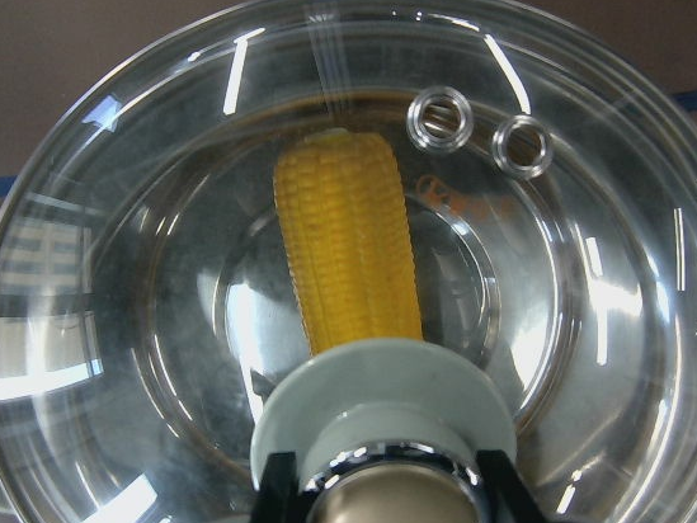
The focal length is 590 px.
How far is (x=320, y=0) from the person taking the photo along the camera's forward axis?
0.175m

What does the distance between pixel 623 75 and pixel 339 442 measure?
13.4 cm

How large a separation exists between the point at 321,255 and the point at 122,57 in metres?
0.154

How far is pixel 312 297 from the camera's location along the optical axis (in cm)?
22.4

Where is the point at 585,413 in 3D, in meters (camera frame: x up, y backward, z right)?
(-0.065, -0.251, 0.102)

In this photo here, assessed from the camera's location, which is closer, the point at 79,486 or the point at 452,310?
the point at 79,486

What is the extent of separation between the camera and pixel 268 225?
0.270m

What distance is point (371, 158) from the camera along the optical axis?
0.208 m

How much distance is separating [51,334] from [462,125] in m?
0.164

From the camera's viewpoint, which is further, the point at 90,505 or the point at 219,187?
the point at 219,187

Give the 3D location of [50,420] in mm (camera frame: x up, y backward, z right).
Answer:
(-55, -201, -103)

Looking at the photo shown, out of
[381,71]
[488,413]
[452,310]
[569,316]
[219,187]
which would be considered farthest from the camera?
[452,310]

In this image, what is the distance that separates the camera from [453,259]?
0.935ft

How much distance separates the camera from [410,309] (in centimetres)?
23.0

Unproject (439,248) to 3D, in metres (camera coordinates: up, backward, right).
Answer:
(0.006, -0.284, 0.044)

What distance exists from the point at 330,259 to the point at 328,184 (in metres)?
0.028

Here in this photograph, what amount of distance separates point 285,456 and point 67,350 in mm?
100

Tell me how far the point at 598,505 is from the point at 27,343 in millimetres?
212

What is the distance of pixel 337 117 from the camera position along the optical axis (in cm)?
21.2

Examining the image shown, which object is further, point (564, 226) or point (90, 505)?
point (564, 226)

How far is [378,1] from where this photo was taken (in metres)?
0.177

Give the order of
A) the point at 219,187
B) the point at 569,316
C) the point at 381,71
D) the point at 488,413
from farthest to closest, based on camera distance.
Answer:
the point at 569,316 → the point at 219,187 → the point at 381,71 → the point at 488,413

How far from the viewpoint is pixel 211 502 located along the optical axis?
24.6 cm
